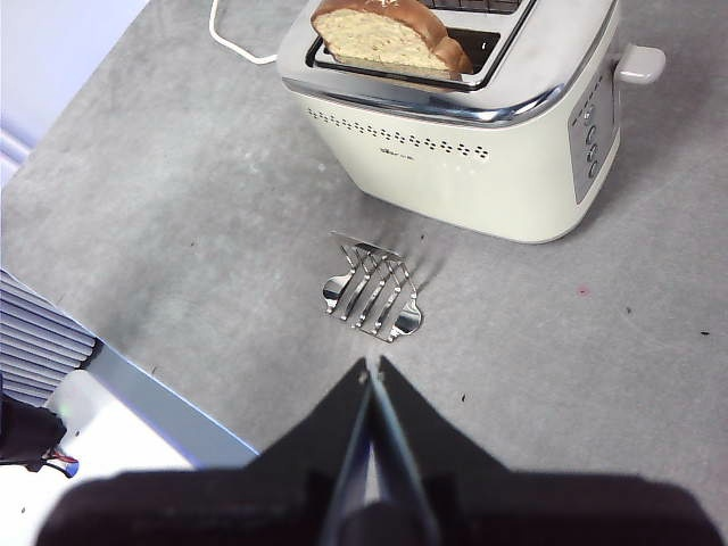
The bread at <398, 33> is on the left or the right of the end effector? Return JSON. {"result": "right"}
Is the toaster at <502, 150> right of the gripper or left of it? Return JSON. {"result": "right"}
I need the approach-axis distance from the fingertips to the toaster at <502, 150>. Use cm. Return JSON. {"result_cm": 24.4}
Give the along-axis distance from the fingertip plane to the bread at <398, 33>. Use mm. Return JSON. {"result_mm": 264}
